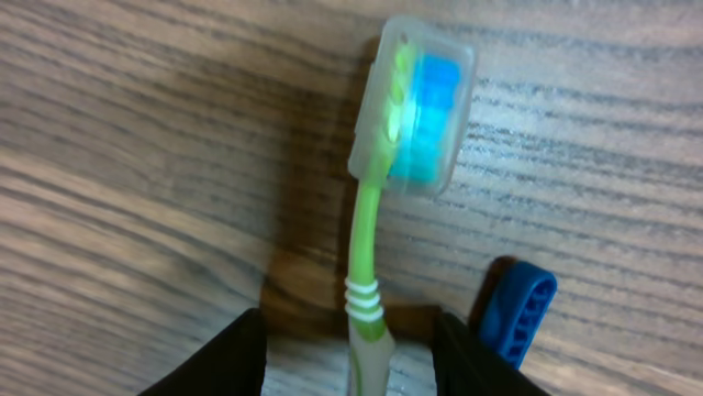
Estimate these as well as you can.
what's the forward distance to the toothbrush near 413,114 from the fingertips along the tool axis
0.7 cm more.

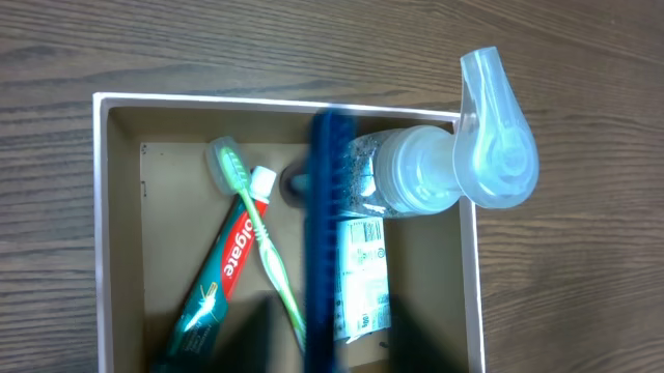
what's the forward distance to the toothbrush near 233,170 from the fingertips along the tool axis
12.3 cm more.

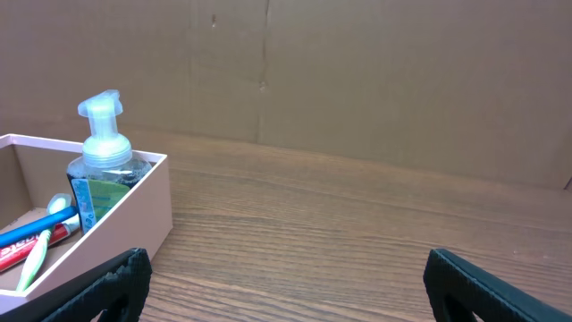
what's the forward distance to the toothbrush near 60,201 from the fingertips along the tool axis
21.1 cm more.

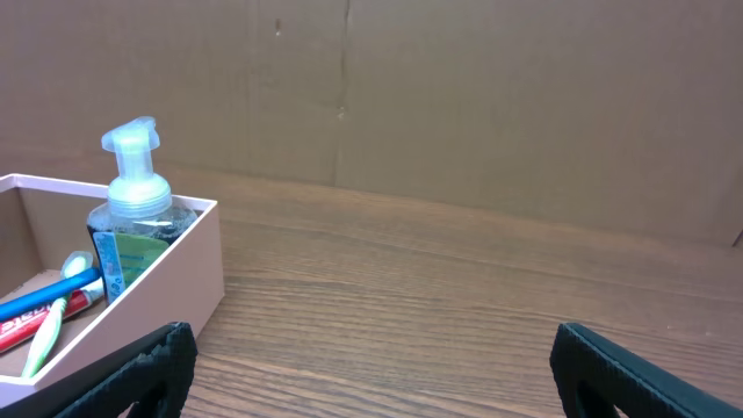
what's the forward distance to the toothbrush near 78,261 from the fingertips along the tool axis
21.0 cm more.

